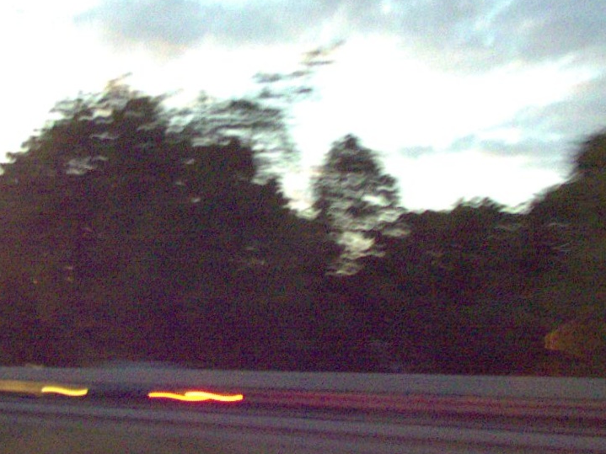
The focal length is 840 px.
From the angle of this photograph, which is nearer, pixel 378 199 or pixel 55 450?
pixel 55 450

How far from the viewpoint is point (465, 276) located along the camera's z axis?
3765 centimetres

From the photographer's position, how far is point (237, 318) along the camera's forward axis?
27921mm

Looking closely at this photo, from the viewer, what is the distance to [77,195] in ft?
79.3

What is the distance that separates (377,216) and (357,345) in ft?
17.3

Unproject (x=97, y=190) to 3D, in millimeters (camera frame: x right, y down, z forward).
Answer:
(-5904, -1095, 24115)

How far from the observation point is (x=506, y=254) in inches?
1423

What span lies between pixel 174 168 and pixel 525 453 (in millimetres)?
19262

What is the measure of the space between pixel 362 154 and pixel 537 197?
22.4 feet

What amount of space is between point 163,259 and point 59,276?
5570 millimetres

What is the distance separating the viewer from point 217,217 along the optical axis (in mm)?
22799

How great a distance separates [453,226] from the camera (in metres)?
38.9

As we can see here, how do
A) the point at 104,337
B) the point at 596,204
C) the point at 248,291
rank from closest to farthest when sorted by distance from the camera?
the point at 248,291, the point at 104,337, the point at 596,204

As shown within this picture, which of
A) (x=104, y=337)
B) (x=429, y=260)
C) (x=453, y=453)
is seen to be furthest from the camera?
(x=429, y=260)

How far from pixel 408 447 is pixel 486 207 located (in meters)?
32.8

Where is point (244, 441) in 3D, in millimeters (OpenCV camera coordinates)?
(-620, 2294, 9226)

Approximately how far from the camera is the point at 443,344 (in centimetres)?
3916

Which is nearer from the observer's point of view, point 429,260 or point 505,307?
point 505,307

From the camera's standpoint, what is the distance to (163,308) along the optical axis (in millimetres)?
26524

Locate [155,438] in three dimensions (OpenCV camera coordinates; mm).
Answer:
(-1656, 2352, 9428)

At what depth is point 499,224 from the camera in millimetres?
40930

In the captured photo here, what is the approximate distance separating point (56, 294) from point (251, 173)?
7352mm

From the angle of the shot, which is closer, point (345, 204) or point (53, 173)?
point (53, 173)
